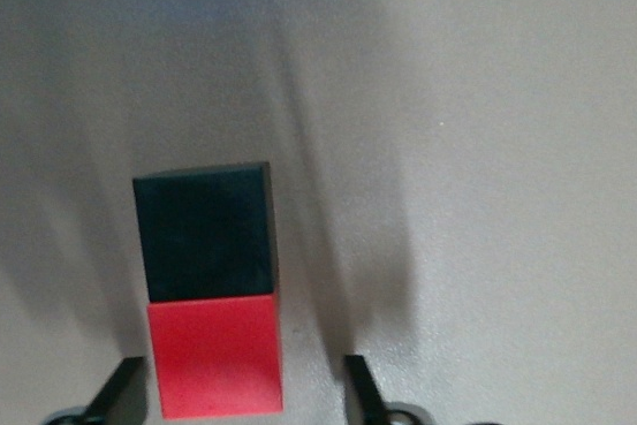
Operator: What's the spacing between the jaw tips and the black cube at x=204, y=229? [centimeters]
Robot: 7.3
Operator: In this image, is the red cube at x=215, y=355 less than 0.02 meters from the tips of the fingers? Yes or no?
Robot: No
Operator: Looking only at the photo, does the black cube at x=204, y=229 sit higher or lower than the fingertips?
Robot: Higher
